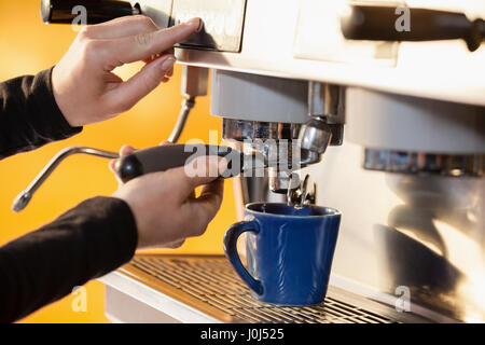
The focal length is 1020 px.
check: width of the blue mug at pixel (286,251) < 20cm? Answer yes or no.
yes
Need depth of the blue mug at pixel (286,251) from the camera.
97.5cm
